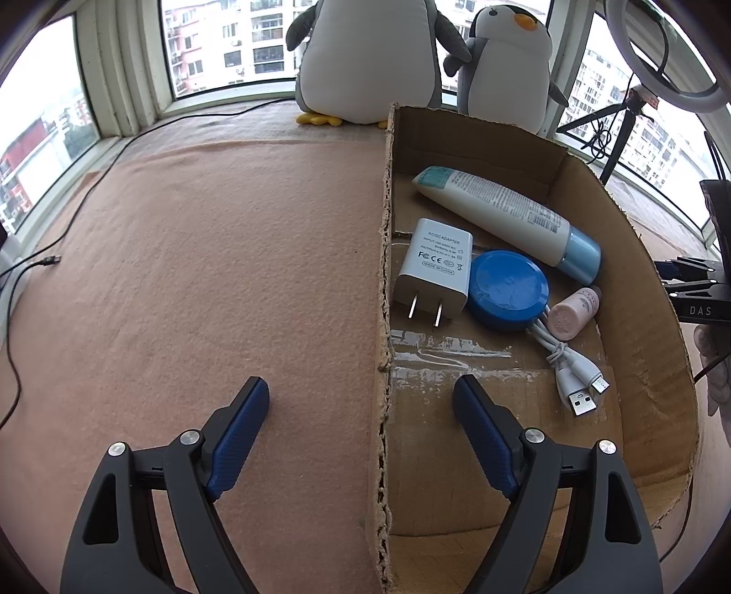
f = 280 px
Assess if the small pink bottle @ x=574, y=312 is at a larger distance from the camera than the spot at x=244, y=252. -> No.
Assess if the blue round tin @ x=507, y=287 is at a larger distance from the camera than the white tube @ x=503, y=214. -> No.
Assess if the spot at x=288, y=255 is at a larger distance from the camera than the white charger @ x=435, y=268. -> Yes.
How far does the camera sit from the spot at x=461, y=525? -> Somewhere near 8.6 centimetres.
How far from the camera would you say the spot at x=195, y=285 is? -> It's 14.8 centimetres away.
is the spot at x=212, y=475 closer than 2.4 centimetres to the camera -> No.
